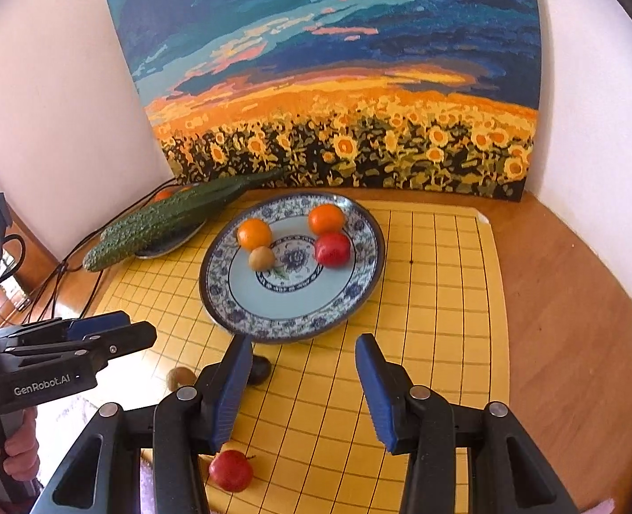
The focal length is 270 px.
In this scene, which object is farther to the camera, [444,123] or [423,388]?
[444,123]

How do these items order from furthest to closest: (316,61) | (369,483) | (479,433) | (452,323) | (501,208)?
(501,208)
(316,61)
(452,323)
(369,483)
(479,433)

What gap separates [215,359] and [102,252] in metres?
0.229

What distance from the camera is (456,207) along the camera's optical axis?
0.270 meters

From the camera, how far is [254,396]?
18.6cm

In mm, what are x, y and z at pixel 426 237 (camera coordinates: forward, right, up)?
(252, 107, 19)

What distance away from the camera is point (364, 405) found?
168 mm

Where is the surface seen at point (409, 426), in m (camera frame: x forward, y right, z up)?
(0.064, 0.027, -0.048)

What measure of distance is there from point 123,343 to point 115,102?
0.411 m

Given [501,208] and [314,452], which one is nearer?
[314,452]

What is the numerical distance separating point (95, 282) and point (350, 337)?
39.1 cm

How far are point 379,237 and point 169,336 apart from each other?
0.727 ft

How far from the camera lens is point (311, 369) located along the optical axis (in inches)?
7.61

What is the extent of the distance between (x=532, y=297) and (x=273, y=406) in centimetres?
24.2

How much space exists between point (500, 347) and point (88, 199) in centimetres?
63.0

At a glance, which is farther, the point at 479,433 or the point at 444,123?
the point at 444,123

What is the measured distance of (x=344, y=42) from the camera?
0.202 metres

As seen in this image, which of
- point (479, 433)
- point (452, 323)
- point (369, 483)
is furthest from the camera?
point (452, 323)

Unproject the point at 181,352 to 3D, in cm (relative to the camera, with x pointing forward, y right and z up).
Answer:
(22.1, -12.5, -8.8)

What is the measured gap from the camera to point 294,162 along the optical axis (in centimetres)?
32.2

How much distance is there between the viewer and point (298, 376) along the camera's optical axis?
19.1cm

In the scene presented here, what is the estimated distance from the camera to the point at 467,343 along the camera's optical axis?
0.587 ft

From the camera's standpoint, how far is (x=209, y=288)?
24.4 cm
